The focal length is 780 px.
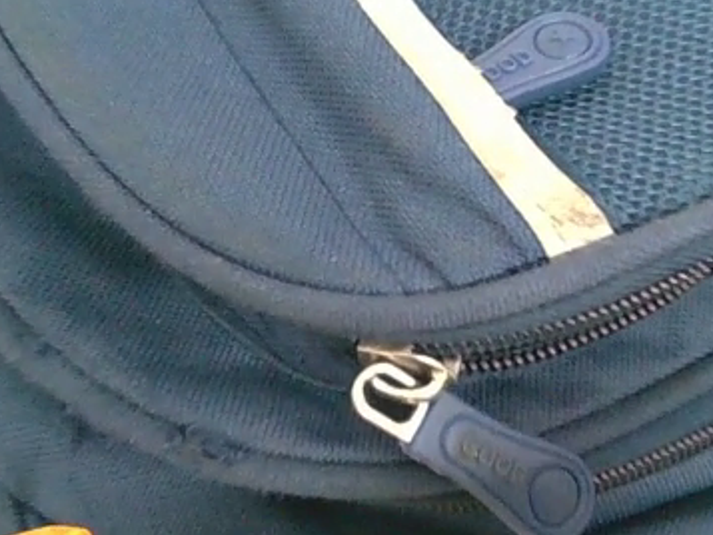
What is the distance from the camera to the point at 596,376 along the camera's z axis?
12.7 centimetres

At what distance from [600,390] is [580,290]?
32 millimetres

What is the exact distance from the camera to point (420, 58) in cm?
11.4

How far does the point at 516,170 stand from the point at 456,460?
42 millimetres

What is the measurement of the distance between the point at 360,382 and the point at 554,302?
2.9cm

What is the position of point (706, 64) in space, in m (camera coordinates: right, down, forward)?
(0.054, -0.031, 0.118)

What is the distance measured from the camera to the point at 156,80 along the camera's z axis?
0.386ft

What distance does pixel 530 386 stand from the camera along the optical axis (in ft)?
0.405

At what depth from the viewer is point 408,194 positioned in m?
0.108

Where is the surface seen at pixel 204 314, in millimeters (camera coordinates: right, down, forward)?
(-24, 8, 128)

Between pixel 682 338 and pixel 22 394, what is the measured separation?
0.372 ft

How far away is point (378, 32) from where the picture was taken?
0.375 feet

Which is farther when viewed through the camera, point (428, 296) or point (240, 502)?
point (240, 502)

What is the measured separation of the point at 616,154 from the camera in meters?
0.111

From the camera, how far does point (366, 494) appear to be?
11.8 cm

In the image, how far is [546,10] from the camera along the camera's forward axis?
12.4 centimetres

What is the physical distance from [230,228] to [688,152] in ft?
0.217

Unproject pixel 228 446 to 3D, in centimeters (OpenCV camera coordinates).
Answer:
(-1.9, 2.7, 11.9)

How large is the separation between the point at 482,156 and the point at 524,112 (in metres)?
0.013
